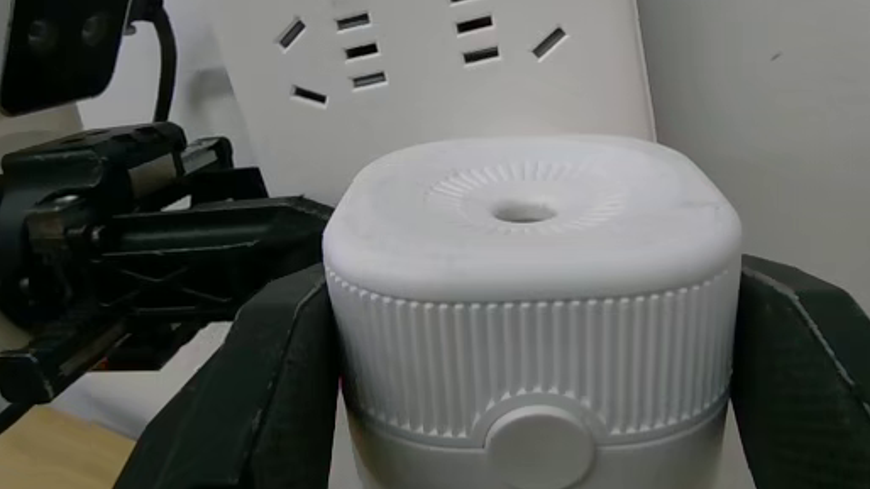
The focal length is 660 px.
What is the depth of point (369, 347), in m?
0.082
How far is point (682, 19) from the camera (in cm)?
16.3
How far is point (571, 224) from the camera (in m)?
0.086
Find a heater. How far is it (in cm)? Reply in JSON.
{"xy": [534, 308], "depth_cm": 7.5}
